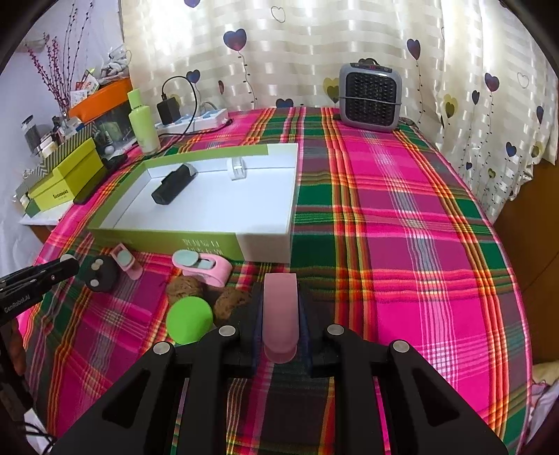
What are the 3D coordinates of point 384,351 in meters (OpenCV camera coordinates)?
(0.040, 0.044, 0.065)

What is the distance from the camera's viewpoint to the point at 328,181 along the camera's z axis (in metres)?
0.244

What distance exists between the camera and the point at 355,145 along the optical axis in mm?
309

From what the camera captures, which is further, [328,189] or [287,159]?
[287,159]

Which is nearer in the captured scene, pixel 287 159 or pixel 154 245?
pixel 154 245

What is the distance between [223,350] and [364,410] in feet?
0.171

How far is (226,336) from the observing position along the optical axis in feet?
0.243

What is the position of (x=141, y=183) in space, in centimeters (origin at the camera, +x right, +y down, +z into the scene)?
(-21.2, -8.0, 28.0)

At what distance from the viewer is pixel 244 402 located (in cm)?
10.5

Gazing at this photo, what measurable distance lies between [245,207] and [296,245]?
0.248 ft

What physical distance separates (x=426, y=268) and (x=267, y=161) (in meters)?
0.218

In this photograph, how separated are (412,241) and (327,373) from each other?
0.158 meters

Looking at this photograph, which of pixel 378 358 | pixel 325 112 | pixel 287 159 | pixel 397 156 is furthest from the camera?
pixel 325 112

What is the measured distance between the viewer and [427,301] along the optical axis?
0.133 m

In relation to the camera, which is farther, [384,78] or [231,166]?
[384,78]

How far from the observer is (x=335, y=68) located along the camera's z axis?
0.414 meters

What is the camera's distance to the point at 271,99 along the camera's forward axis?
49.1 centimetres

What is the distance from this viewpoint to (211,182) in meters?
0.266

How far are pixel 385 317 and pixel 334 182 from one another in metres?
0.164

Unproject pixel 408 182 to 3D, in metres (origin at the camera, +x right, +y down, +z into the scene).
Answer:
(0.168, -0.068, 0.235)

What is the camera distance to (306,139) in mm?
328

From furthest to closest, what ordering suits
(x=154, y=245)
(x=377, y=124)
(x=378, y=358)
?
(x=377, y=124) > (x=154, y=245) > (x=378, y=358)
